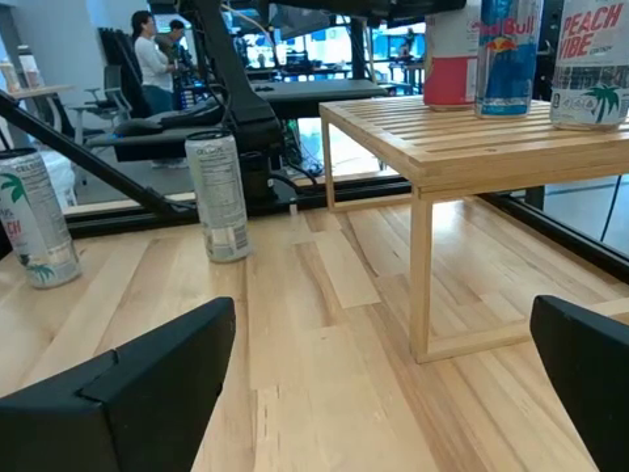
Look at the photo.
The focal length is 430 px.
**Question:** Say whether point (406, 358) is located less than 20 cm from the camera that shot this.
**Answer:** nope

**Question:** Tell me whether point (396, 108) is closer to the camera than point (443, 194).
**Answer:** nope

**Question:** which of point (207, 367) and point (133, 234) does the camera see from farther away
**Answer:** point (133, 234)

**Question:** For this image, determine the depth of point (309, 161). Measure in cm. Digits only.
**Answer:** 84.5

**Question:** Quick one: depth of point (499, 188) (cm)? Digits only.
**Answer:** 29.0

